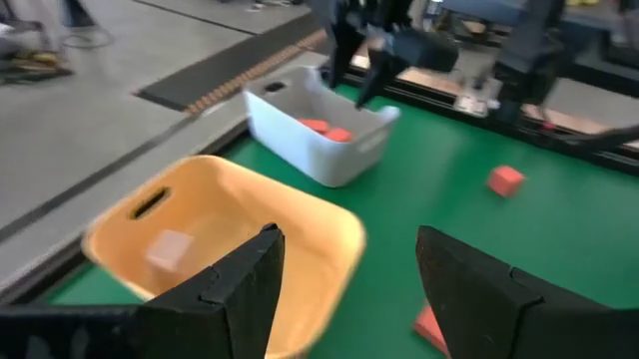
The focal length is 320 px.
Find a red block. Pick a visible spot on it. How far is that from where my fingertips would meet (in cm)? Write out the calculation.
Where the fingertips would meet: pixel (352, 238), depth ≈ 11.0 cm
Red block: pixel (506, 179), depth ≈ 44.2 cm
Ahead = object depth − fingertip depth = 44.2 − 11.0 = 33.2 cm
Right of the fingertips ≈ 24.4 cm
Down from the fingertips ≈ -2.4 cm
Straight-line distance = √(ahead² + right² + down²) = √(33.2² + 24.4² + (-2.4)²) = 41.3 cm
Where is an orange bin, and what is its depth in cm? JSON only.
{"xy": [207, 203], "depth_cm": 36.4}
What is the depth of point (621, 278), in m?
0.372
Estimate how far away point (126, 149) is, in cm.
173.7
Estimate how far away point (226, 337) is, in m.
0.058
